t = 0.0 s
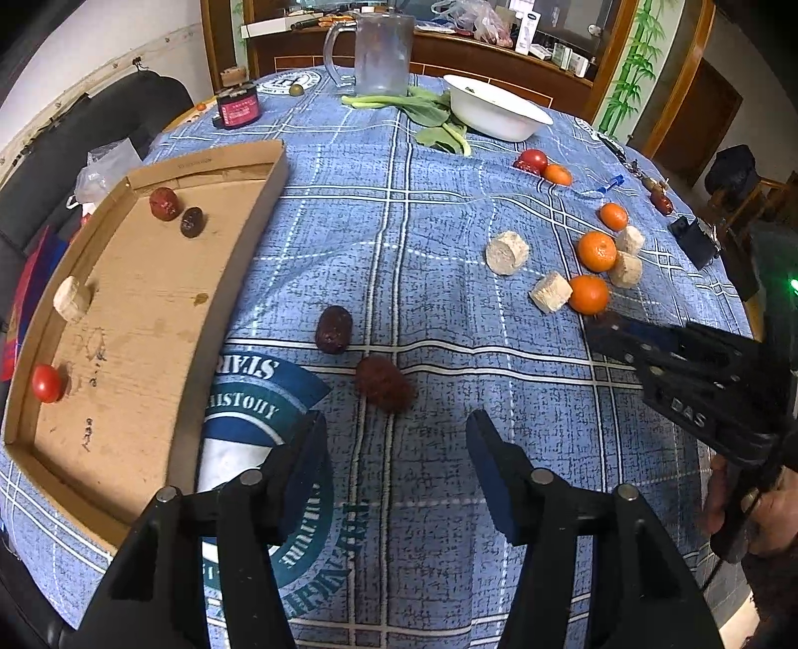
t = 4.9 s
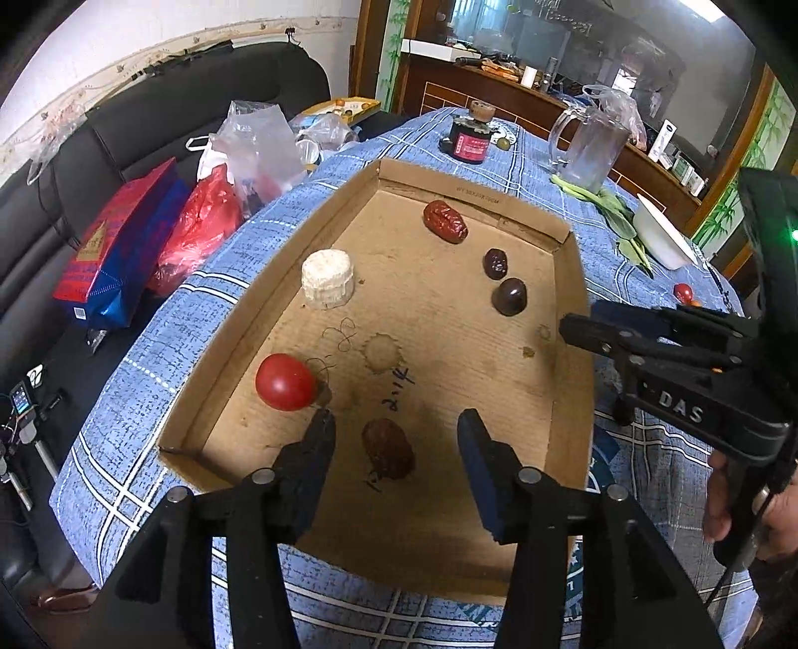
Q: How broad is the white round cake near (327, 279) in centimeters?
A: 3.4 centimeters
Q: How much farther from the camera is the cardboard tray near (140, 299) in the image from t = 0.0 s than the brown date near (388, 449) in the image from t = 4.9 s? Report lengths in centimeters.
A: 2.6 centimeters
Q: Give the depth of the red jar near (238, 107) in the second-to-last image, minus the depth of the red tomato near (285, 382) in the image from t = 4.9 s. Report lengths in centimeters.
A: 13.3 centimeters
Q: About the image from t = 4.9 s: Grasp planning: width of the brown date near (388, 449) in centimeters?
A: 2.2 centimeters
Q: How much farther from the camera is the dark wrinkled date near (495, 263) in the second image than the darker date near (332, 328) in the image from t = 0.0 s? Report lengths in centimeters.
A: 6.9 centimeters
